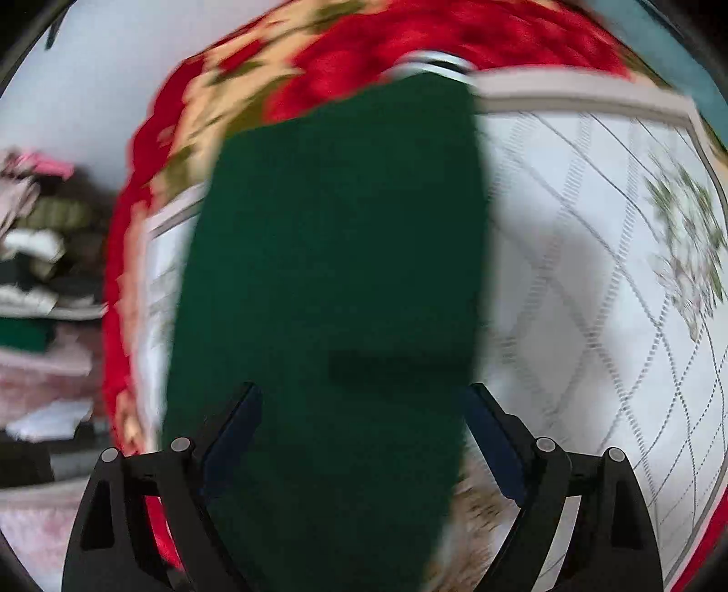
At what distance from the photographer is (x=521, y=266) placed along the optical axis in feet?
0.519

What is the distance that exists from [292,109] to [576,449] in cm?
49.6

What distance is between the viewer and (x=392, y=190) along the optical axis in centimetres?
18.7

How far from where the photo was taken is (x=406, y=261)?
17.9 cm

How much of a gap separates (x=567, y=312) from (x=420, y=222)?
11.6 cm

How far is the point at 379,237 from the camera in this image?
0.186 meters

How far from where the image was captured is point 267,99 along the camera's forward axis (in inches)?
13.29

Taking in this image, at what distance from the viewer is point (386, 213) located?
0.612 ft

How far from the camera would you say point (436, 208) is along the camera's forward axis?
0.176m

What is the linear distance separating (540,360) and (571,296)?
0.046 metres

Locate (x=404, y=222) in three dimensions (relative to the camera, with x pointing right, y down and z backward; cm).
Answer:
(2.5, -5.9, -18.2)

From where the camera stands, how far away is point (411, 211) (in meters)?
0.181

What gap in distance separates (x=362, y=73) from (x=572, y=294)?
1.196 ft

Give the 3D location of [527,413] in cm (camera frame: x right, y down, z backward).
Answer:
(10.6, 6.9, -15.2)

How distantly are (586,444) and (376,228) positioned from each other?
8.50 inches

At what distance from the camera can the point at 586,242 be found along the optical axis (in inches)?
5.45

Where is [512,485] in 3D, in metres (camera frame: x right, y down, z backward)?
(0.043, 0.053, -0.062)
